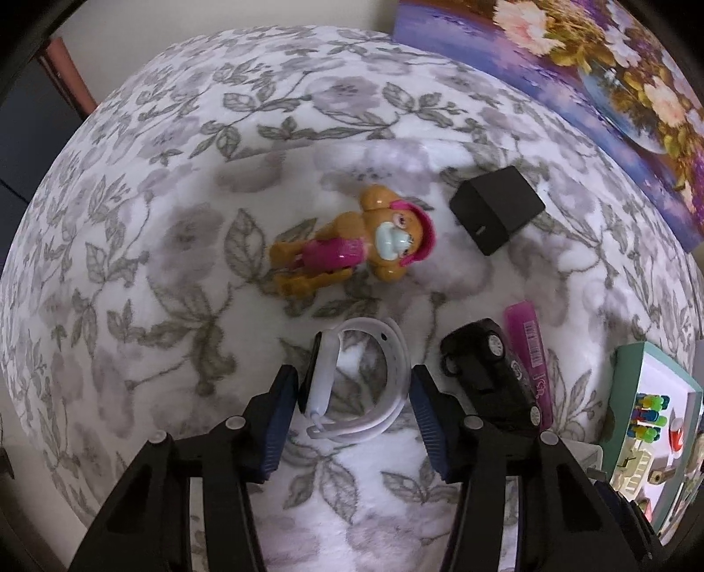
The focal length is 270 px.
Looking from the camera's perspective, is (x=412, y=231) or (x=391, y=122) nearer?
(x=412, y=231)

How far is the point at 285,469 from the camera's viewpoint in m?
0.121

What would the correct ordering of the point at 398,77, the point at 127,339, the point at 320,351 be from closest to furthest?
the point at 320,351
the point at 127,339
the point at 398,77

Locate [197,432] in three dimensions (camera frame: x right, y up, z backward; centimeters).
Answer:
(-8.8, -7.4, -12.4)

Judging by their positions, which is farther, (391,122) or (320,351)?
(391,122)

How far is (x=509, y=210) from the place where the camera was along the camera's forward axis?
0.127m

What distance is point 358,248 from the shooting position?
4.55 inches

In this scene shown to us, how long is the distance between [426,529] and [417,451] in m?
0.057

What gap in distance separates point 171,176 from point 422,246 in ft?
0.644

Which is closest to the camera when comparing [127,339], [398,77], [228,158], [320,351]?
[320,351]

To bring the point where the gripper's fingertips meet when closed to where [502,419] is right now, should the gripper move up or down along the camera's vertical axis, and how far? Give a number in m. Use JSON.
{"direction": "down", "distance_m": 0.022}

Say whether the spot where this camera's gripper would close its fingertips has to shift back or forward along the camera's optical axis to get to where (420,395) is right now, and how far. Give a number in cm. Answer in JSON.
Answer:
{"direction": "back", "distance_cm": 2.9}

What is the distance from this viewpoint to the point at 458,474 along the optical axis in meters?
0.062

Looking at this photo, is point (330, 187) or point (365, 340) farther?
point (330, 187)

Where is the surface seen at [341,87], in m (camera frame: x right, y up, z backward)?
(-0.009, 0.195, -0.188)

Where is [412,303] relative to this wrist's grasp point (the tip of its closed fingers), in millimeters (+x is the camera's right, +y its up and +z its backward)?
(33, 34, -12)

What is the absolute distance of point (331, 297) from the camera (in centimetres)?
14.3

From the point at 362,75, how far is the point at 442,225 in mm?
183

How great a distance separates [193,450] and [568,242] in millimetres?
247

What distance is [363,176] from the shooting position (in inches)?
6.37

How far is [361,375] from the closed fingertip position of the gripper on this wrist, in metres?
0.007

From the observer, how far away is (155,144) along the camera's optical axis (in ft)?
0.576

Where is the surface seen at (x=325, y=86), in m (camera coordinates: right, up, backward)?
(-0.023, 0.197, -0.188)

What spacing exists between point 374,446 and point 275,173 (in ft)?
0.560

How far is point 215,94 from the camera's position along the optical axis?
0.627ft

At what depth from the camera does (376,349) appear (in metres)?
0.137

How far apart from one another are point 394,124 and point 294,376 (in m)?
0.191
